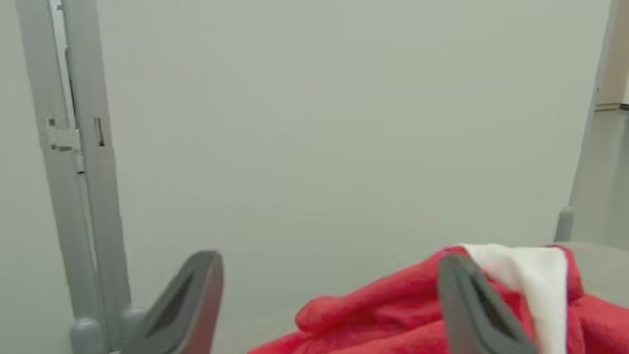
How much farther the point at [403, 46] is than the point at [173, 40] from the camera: 17 centimeters.
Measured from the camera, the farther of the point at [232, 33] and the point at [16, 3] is the point at [232, 33].
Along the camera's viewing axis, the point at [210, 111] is 70 centimeters out.
